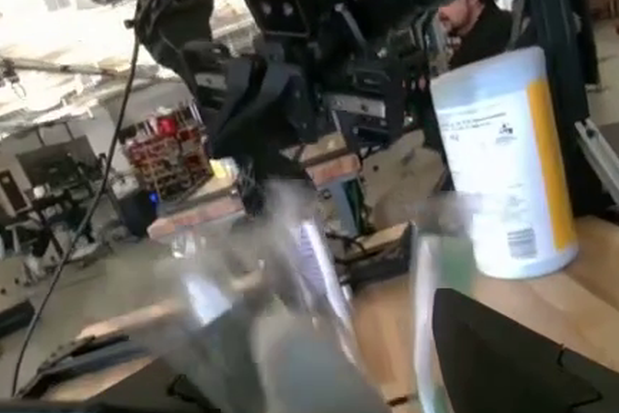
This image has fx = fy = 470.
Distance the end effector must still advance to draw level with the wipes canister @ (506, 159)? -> approximately 33.5 centimeters
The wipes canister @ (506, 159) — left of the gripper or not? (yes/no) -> no
